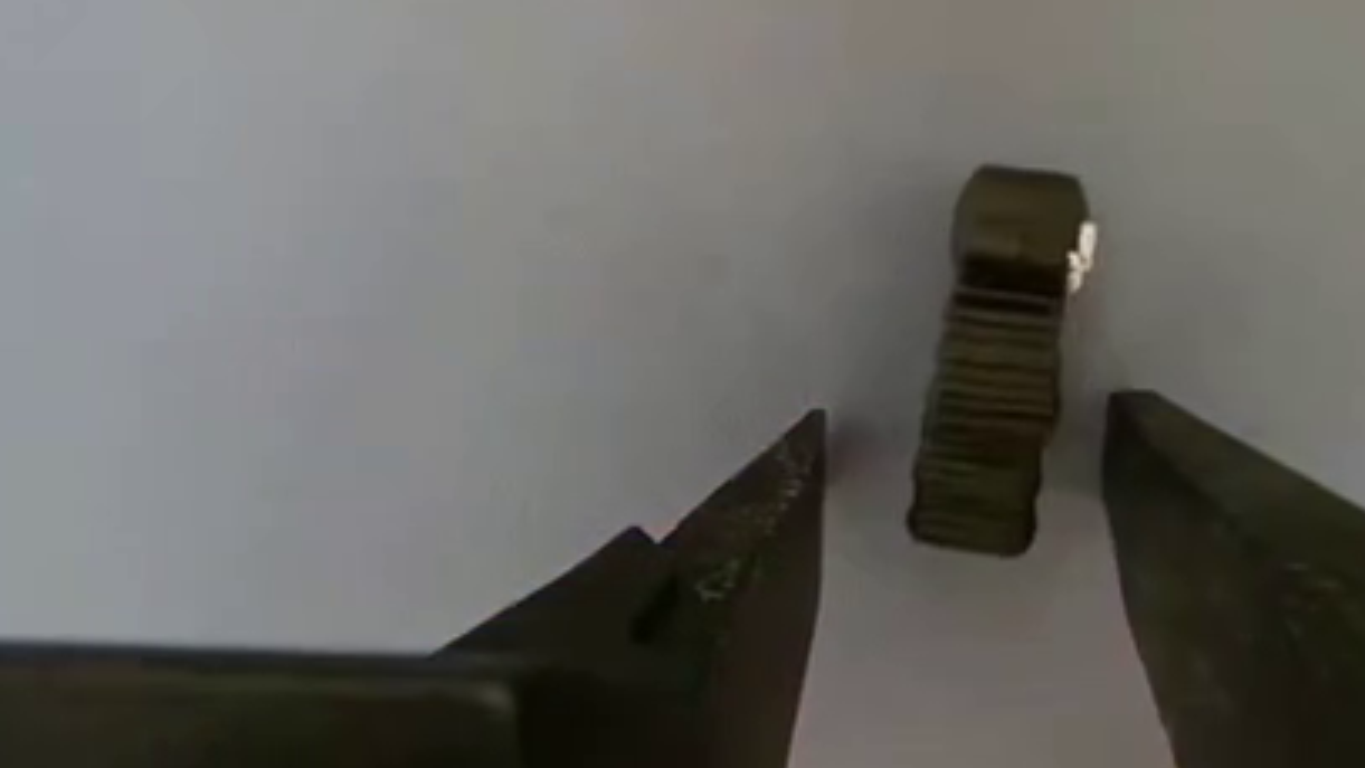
### Scanning the photo from its left edge to its right, does the centre come after or before the black trinket? Return JSON.
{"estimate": "before"}

### Suppose a fan blew on the black trinket from the side that faces the centre of the picture. Which way would it get pushed, left or right? Return JSON.
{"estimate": "right"}

